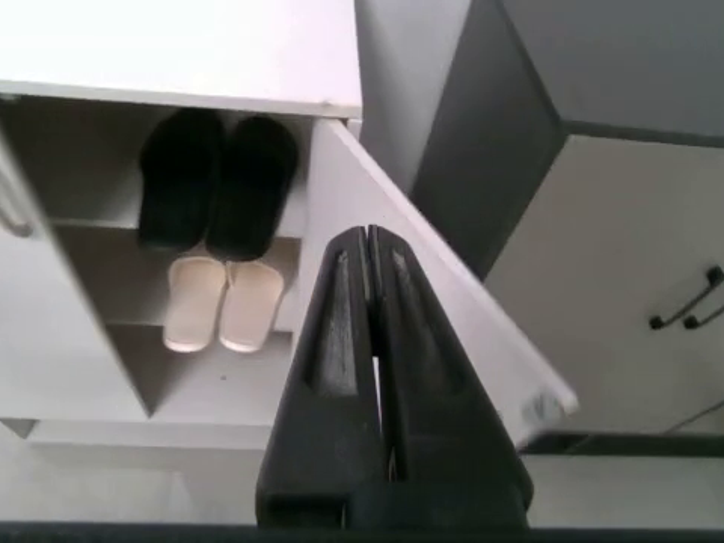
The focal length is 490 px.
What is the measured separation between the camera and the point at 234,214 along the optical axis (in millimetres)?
540

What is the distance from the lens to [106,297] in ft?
2.218

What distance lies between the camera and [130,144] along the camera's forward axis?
0.561 m

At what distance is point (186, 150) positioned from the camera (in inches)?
20.68

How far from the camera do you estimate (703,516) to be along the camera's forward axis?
1070 millimetres

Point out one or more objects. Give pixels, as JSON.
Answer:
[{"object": "open door", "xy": [501, 340]}]

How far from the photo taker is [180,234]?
0.524 meters
